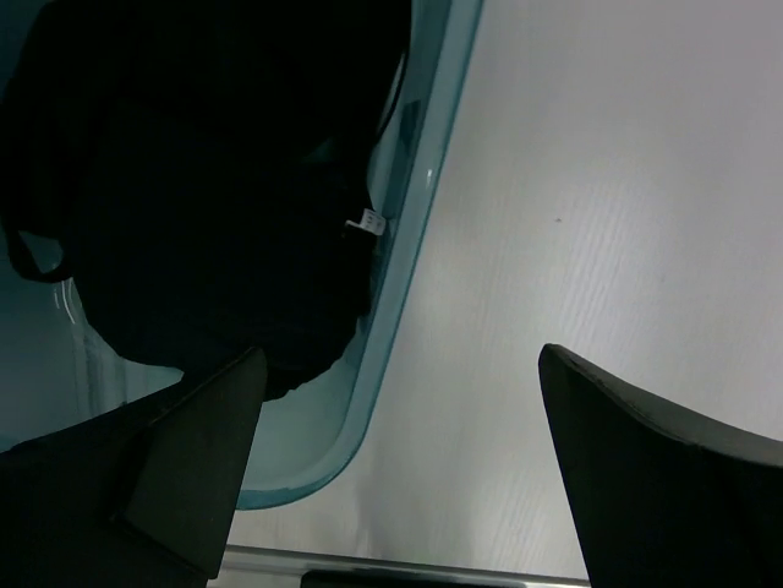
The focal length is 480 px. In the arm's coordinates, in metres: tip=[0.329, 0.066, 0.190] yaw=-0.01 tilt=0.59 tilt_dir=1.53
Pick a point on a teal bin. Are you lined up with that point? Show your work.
Teal bin: at (410, 219)
Where the gripper would land: (398, 283)
Gap right in the image ≈ 0.006 m
Gap up in the image ≈ 0.031 m
Image right, in the arm's axes = (cos(yaw), sin(yaw)) = (cos(-0.01), sin(-0.01)) = (1.000, -0.010)
Image up, in the arm's axes = (-sin(yaw), cos(yaw)) = (0.010, 1.000)
Move = gap right · image right + gap up · image up = 0.006 · (1.000, -0.010) + 0.031 · (0.010, 1.000) = (0.006, 0.031) m
Goal = tip + move = (0.329, 0.066) + (0.006, 0.031) = (0.335, 0.097) m
Length of the move = √(0.006² + 0.031²) = 0.032 m
Lined up (within 0.02 m)? 0.032 ≥ 0.02, so no
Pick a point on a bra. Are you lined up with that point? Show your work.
Bra: at (209, 184)
Where the gripper would land: (398, 283)
Gap right in the image ≈ -0.102 m
Gap up in the image ≈ 0.047 m
Image right, in the arm's axes = (cos(yaw), sin(yaw)) = (cos(-0.01), sin(-0.01)) = (1.000, -0.010)
Image up, in the arm's axes = (-sin(yaw), cos(yaw)) = (0.010, 1.000)
Move = gap right · image right + gap up · image up = -0.102 · (1.000, -0.010) + 0.047 · (0.010, 1.000) = (-0.102, 0.048) m
Goal = tip + move = (0.329, 0.066) + (-0.102, 0.048) = (0.227, 0.114) m
Length of the move = √((-0.102)² + 0.048²) = 0.113 m
Lined up (within 0.02 m)? 0.113 ≥ 0.02, so no
